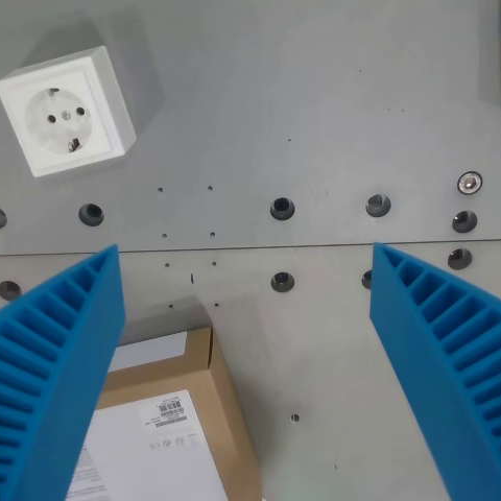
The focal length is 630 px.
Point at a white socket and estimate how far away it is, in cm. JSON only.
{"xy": [66, 109], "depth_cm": 39.7}
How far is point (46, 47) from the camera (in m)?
0.414
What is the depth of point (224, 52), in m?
0.416
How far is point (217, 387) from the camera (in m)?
0.463
